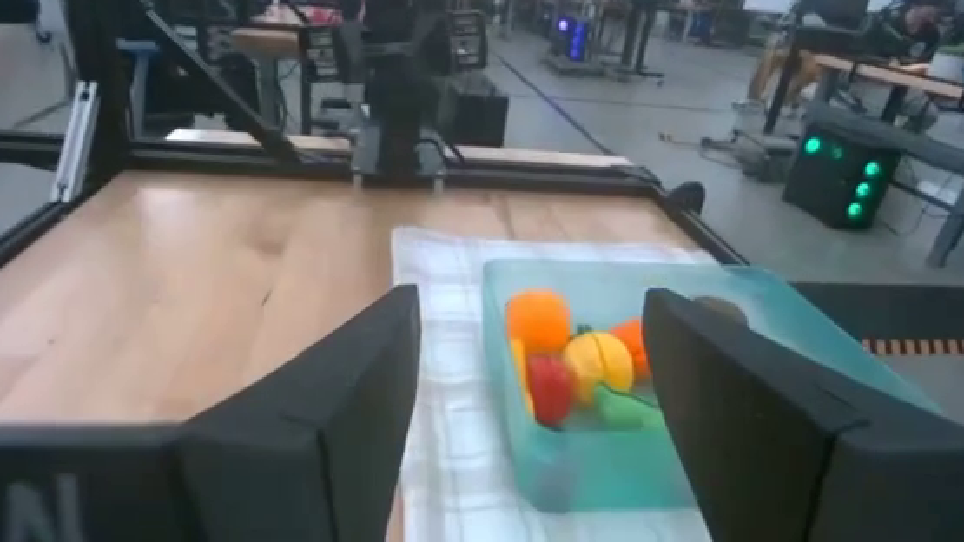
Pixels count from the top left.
From the wrist cam's viewpoint, getting the tool on the tupperware at column 633, row 469 means going down.
